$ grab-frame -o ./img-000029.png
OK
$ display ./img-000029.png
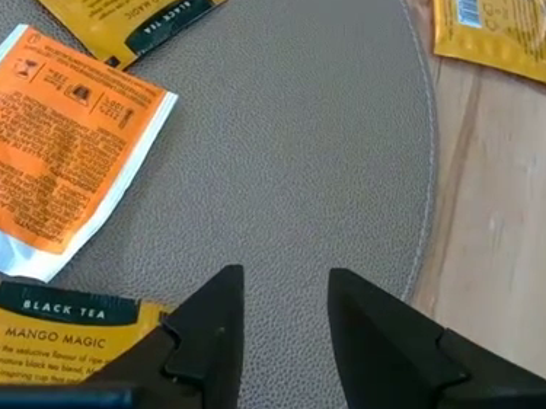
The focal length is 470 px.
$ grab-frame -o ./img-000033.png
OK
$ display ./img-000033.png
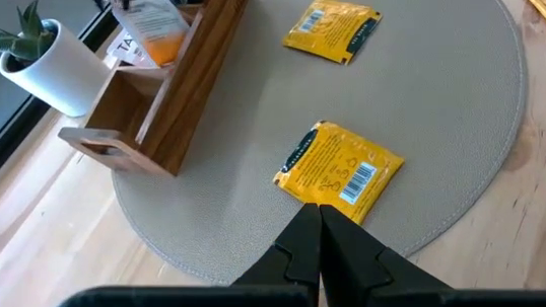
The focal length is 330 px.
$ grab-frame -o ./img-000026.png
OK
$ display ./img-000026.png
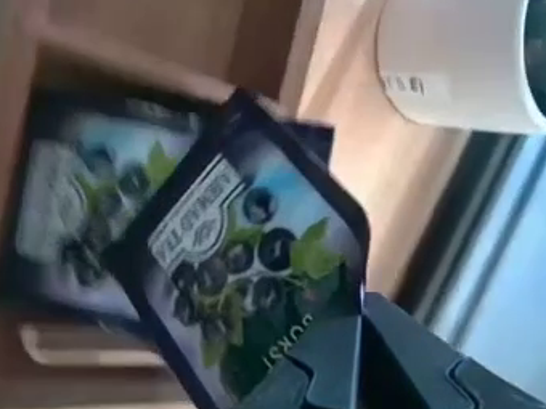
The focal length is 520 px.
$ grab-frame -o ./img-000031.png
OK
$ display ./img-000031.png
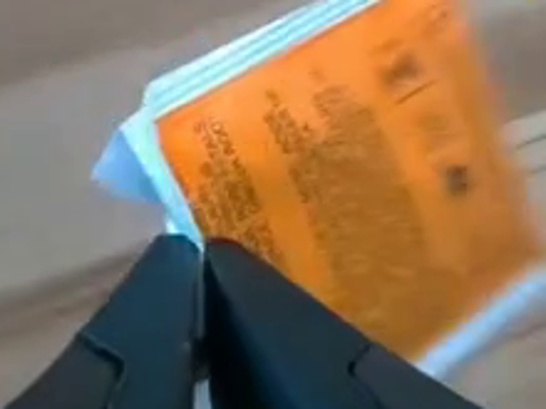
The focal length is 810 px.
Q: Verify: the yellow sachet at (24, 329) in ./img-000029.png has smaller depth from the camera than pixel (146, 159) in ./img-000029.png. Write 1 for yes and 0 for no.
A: 1
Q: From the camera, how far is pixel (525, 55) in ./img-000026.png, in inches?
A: 7.2 in
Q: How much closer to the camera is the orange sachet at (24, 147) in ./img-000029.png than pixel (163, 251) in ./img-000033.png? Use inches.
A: 5.2 in
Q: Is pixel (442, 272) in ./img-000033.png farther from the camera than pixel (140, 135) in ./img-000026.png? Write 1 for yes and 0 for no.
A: 1
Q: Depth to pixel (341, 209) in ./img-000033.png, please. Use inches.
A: 9.0 in
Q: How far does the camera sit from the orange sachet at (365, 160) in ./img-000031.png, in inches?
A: 4.5 in
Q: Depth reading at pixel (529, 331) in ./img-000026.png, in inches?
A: 72.7 in
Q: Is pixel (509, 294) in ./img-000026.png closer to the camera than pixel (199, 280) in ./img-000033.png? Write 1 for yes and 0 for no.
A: 0
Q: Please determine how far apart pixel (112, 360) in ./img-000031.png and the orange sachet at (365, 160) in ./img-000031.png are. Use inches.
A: 2.2 in
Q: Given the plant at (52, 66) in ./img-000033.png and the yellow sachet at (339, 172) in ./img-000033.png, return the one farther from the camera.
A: the plant
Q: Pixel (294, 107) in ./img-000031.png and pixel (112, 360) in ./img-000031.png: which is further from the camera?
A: pixel (294, 107) in ./img-000031.png
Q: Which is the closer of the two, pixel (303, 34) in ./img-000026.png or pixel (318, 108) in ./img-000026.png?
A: pixel (303, 34) in ./img-000026.png
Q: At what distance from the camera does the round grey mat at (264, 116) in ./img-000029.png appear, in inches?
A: 7.1 in
